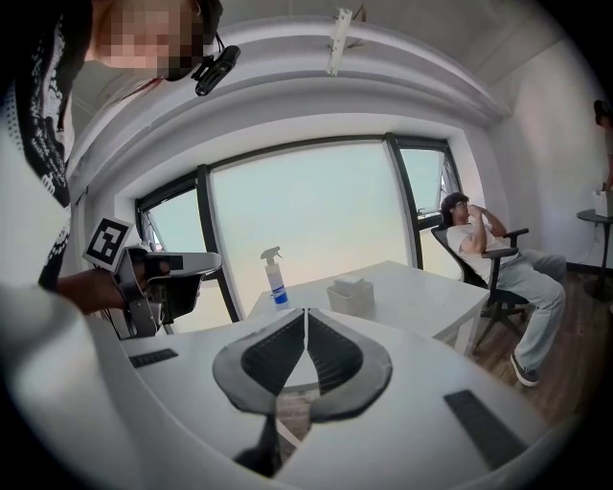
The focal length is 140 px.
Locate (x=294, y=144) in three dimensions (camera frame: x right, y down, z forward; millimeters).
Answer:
(-98, -771, 1034)

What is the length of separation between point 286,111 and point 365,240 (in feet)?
3.658

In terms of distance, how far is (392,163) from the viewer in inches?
43.64

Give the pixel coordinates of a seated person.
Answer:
(493,244)

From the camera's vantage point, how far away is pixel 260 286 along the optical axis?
1.144m

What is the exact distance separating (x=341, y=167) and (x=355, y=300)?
1.082m

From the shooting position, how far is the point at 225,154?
952 mm

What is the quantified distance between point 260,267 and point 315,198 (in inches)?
28.05

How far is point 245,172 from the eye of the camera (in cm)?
109.2

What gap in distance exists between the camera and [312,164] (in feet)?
3.661

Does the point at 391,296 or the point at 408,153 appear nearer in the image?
the point at 391,296

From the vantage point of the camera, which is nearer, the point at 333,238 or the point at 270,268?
the point at 270,268

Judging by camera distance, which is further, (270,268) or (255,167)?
(255,167)

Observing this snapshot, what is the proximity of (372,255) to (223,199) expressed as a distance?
4.392 feet

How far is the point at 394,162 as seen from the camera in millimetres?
1081

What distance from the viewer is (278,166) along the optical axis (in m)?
1.103

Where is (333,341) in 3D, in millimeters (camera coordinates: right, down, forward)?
(16, 59, 76)

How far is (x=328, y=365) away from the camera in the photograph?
0.078 meters
